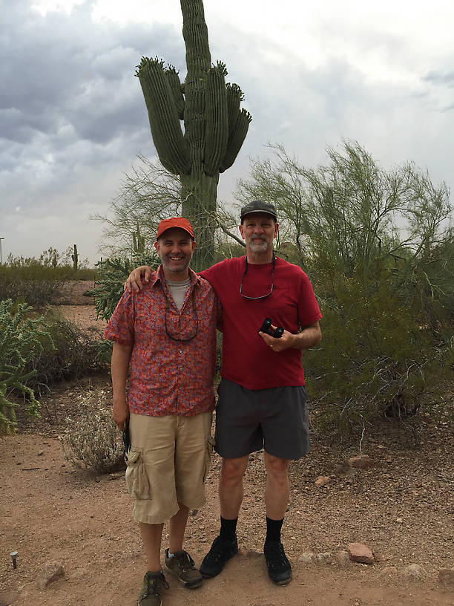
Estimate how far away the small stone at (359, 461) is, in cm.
498.4
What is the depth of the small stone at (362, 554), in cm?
338.3
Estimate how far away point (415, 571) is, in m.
3.211
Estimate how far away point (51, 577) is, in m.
3.334
